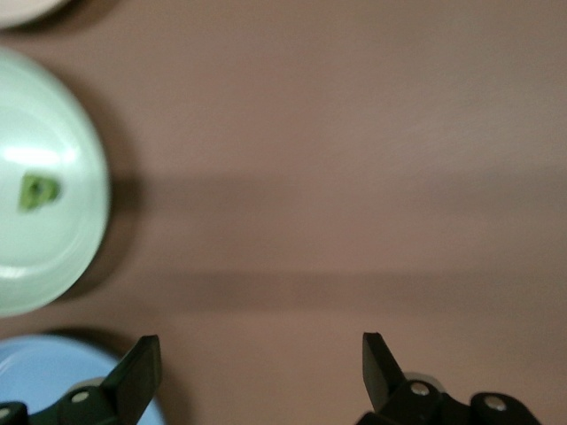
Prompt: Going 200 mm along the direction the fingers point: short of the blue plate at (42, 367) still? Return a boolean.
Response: False

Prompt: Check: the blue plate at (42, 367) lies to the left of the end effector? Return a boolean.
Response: True

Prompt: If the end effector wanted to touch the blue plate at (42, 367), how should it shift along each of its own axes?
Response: Left: 194 mm / down: 84 mm / forward: 117 mm

